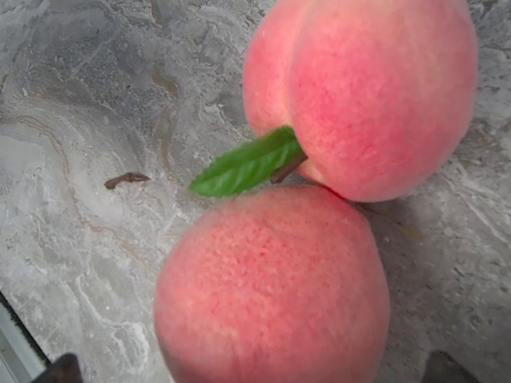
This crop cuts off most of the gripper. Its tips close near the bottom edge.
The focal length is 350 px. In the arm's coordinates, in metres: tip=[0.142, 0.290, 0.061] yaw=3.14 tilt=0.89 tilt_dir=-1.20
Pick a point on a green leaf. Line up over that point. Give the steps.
Green leaf: pixel (252, 161)
Where the gripper would land: (258, 373)
Offset right in the image ~ -0.002 m
Offset up in the image ~ 0.059 m
Image right, in the arm's axes = (cos(yaw), sin(yaw)) = (cos(3.14), sin(3.14)) = (-1.000, 0.002)
Image up, in the arm's axes = (-sin(yaw), cos(yaw)) = (-0.002, -1.000)
Move = offset right * image right + offset up * image up = -0.002 * (-1.000, 0.002) + 0.059 * (-0.002, -1.000) = (0.002, -0.059) m
Target = tip + move = (0.142, 0.290) + (0.002, -0.059) = (0.144, 0.231) m
Distance to move = sqrt(0.002**2 + (-0.059)**2) = 0.059 m
Already lined up (within 0.02 m)? 0.059 >= 0.02, so no
